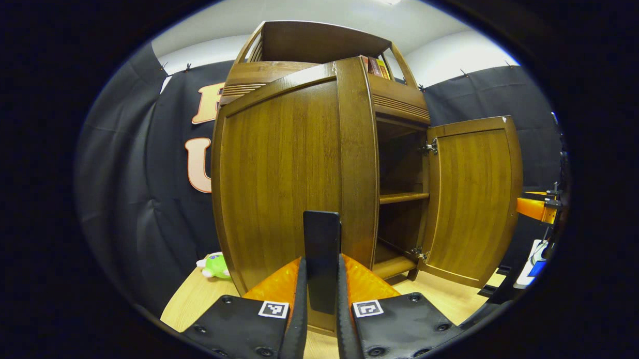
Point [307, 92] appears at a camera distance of 13.9 centimeters.
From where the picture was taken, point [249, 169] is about 17.6 centimeters away.
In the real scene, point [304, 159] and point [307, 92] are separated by 7.6 centimeters, point to point.
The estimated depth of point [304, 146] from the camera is 14.5 centimeters.
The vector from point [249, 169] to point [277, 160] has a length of 4.3 centimeters.
